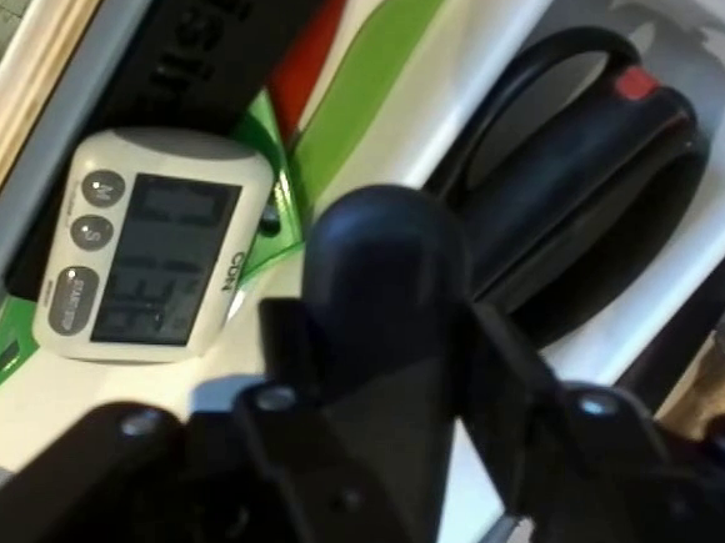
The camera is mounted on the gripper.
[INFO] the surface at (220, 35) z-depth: 25.7 centimeters
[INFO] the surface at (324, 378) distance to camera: 16.2 centimeters
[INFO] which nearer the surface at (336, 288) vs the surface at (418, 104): The surface at (336, 288)
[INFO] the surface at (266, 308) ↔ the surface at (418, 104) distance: 13.2 centimeters
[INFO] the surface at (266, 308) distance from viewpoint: 15.9 centimeters
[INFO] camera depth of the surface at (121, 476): 10.5 centimeters
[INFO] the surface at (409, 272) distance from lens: 16.3 centimeters
